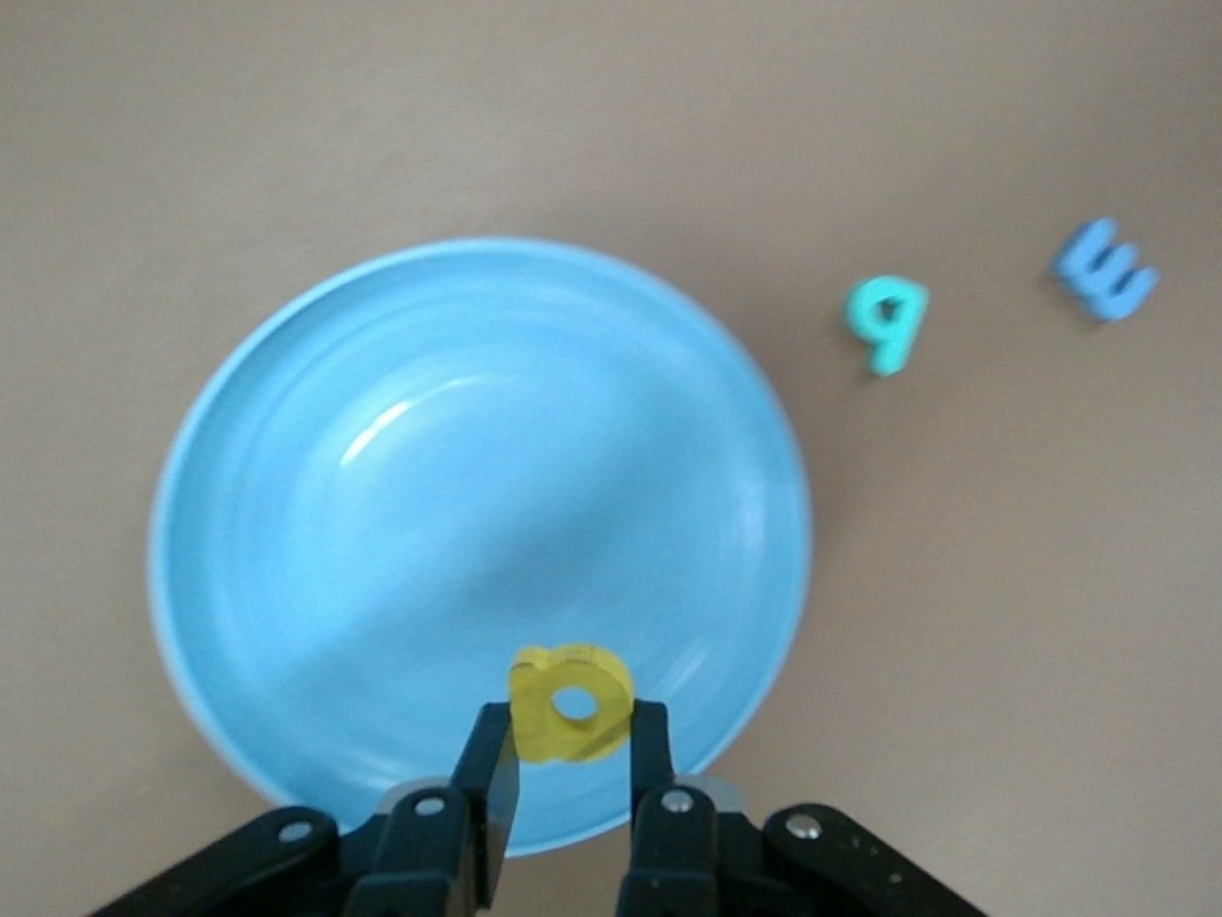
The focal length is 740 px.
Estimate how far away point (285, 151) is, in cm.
21.6
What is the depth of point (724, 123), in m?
0.24
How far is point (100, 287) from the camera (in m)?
0.21
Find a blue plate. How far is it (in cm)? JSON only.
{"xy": [485, 447], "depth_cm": 23.6}
